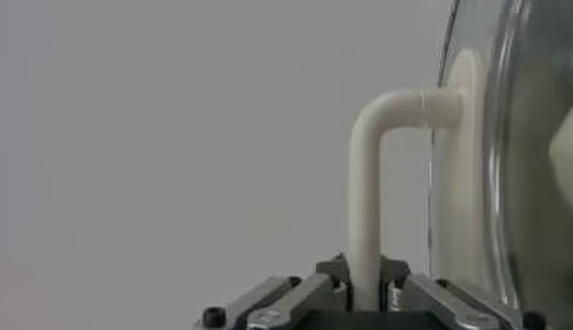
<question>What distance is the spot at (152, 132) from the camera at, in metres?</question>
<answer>0.489</answer>
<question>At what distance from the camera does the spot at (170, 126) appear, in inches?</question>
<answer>19.3</answer>
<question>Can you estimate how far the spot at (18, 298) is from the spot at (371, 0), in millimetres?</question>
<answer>439</answer>
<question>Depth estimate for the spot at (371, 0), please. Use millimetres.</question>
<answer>477</answer>
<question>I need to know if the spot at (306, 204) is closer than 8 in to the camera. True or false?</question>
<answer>false</answer>
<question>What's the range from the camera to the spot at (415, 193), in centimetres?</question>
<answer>50.0</answer>
